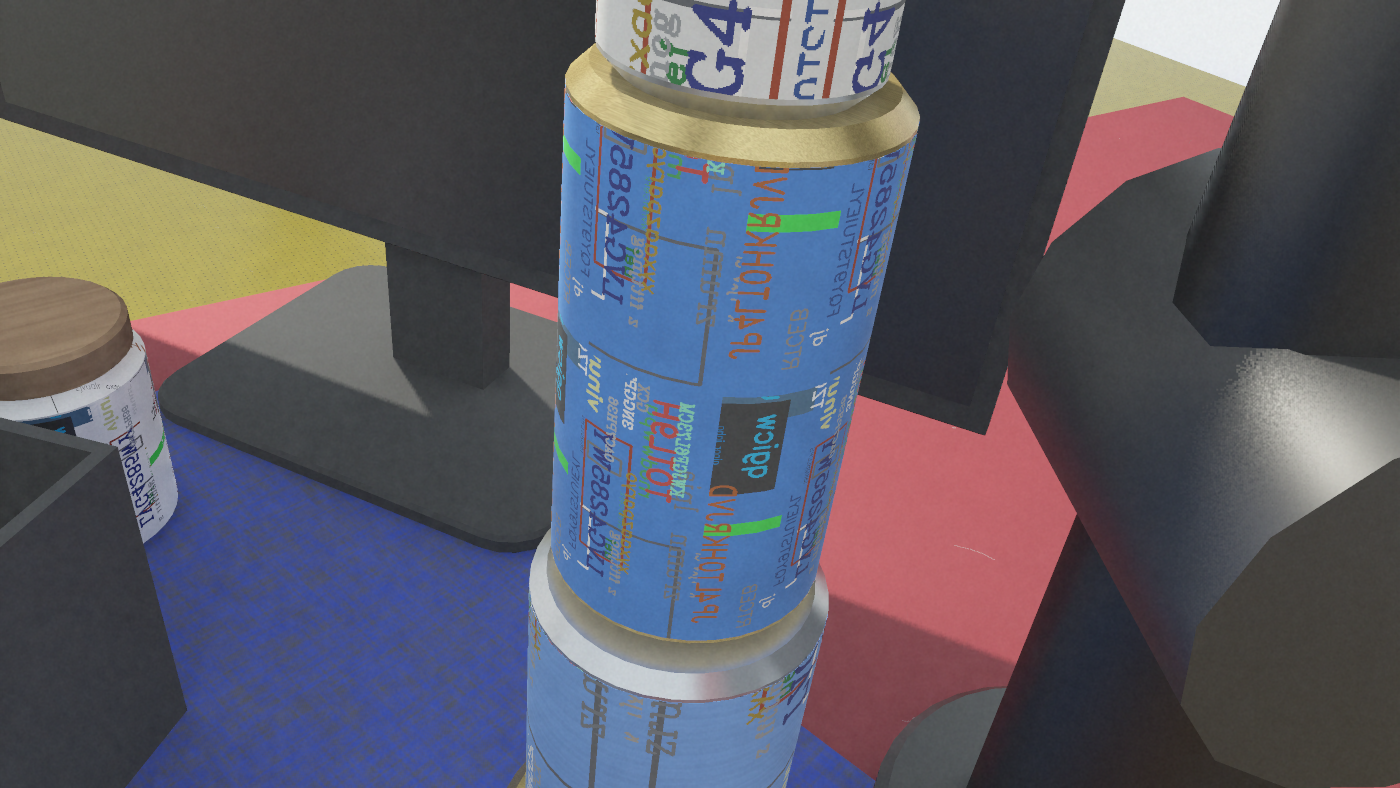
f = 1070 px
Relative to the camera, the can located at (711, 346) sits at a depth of 19.3 cm.
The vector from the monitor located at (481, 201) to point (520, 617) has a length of 18.1 cm.
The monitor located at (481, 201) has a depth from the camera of 47.2 cm.
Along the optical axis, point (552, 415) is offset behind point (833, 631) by 8.4 cm.
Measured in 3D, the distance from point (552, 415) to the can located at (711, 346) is 34.8 cm.
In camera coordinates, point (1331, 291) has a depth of 19.2 cm.
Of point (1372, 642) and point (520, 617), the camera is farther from point (520, 617).
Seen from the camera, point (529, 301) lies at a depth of 64.2 cm.
